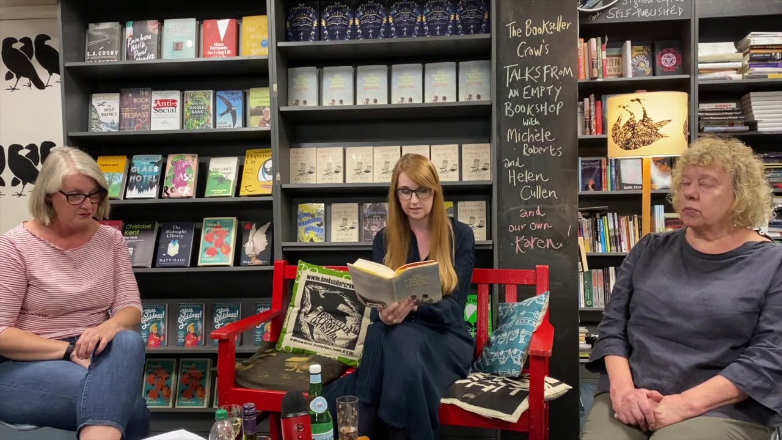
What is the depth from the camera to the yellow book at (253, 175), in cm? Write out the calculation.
Opposite edges: (256, 149), (256, 195)
Physical span across the view ≈ 27.0 cm
Span in the image = 195 − 149 = 46 px
Focal length ≈ 510 px
Depth = focal length × physical span ÷ span in the image = 510 × 27.0 ÷ 46 = 299.3 cm
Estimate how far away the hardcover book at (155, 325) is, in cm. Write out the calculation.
Opposite edges: (154, 303), (153, 347)
Physical span across the view ≈ 26.5 cm
Span in the image = √((154 − 153)² + (347 − 303)²) = 44 px
Depth = focal length × physical span ÷ span in the image = 510 × 26.5 ÷ 44 = 307.2 cm
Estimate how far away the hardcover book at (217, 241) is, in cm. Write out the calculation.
Opposite edges: (218, 217), (218, 266)
Physical span across the view ≈ 28.3 cm
Span in the image = 266 − 217 = 49 px
Depth = focal length × physical span ÷ span in the image = 510 × 28.3 ÷ 49 = 294.6 cm
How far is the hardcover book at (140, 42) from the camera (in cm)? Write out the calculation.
Opposite edges: (142, 20), (142, 60)
Physical span across the view ≈ 23.3 cm
Span in the image = 60 − 20 = 40 px
Depth = focal length × physical span ÷ span in the image = 510 × 23.3 ÷ 40 = 297.1 cm
